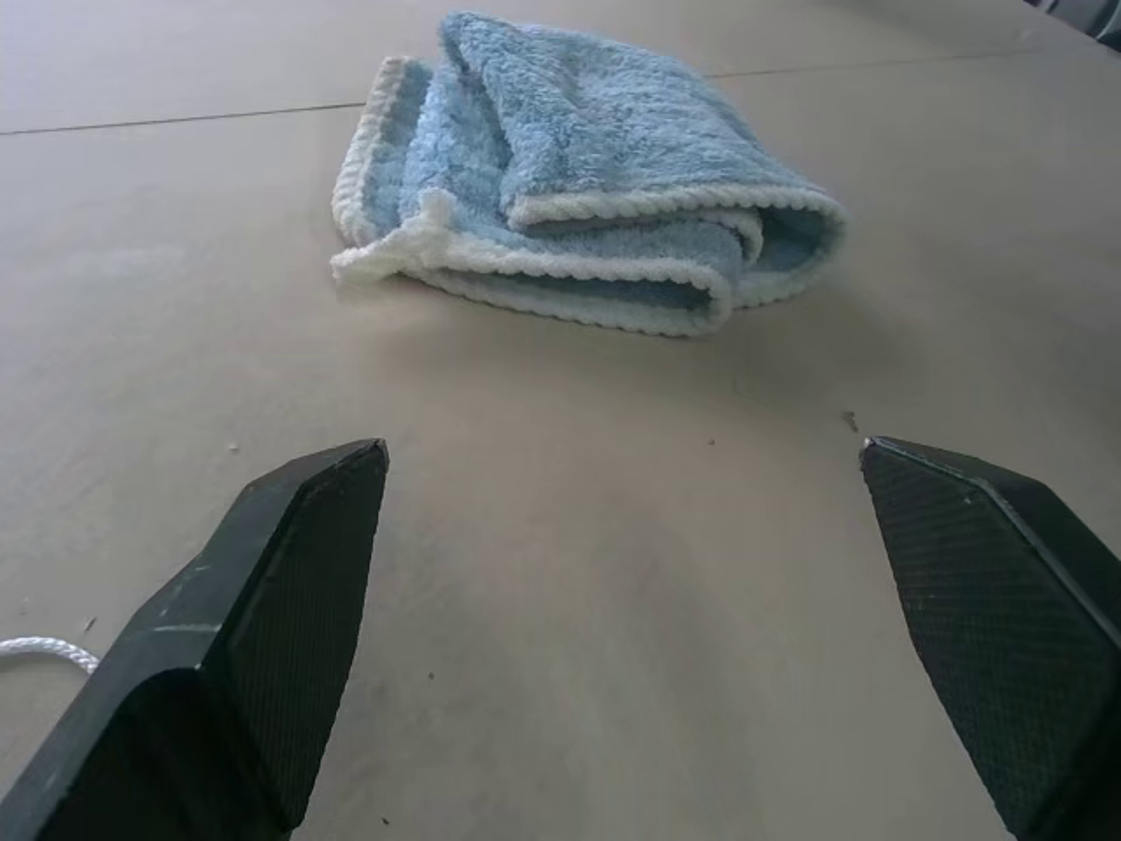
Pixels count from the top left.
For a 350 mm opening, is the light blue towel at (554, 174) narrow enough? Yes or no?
yes
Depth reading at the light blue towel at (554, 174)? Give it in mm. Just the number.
204
